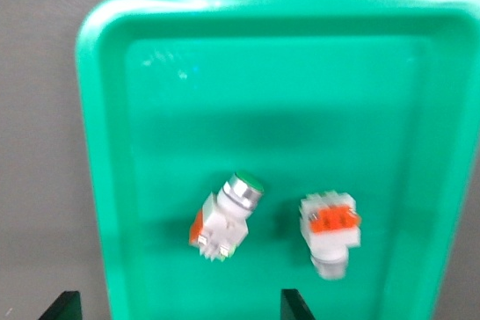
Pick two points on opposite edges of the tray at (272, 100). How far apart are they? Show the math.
Real size ≈ 26.3 cm
Edges: (93, 193), (465, 188)
Apparent size = √((465 - 93)² + (193 - 188)²) = 372 px
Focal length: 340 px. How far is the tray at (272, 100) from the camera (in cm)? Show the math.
Depth = focal length · real size / apparent size = 340 · 26.3 / 372 = 24.0 cm
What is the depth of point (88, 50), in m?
0.207
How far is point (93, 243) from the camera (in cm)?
28.7
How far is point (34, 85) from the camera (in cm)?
24.2
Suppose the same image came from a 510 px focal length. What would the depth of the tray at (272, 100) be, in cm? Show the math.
Depth = focal length · real size / apparent size = 510 · 26.3 / 372 = 36.1 cm
